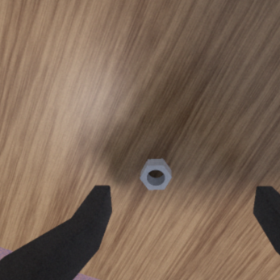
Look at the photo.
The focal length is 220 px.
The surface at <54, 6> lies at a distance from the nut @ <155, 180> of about 0.085 meters.
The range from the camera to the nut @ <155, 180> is 0.107 meters.
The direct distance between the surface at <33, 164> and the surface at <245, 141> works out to 0.102 meters.
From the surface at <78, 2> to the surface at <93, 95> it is 0.036 meters.
